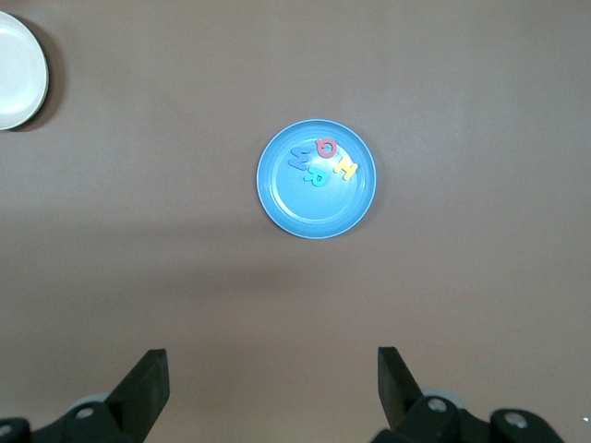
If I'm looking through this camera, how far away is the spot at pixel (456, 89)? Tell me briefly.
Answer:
It's about 583mm away.
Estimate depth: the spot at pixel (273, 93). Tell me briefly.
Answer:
About 605mm.
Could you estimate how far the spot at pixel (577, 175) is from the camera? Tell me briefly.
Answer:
It's about 583mm away.
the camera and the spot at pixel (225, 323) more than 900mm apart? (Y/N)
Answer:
N
